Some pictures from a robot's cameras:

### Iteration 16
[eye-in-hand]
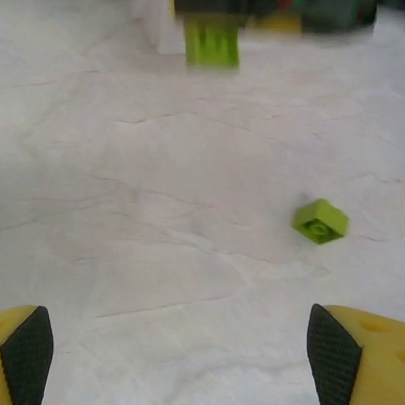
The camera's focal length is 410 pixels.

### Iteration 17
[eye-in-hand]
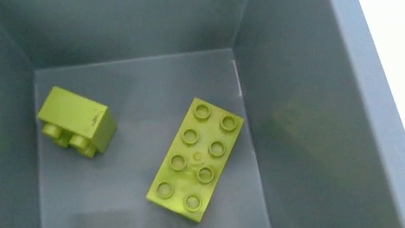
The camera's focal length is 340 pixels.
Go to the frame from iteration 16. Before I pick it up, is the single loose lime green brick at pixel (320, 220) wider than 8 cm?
no

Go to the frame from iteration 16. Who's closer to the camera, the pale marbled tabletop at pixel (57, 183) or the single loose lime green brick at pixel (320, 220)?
The pale marbled tabletop, by the look of it.

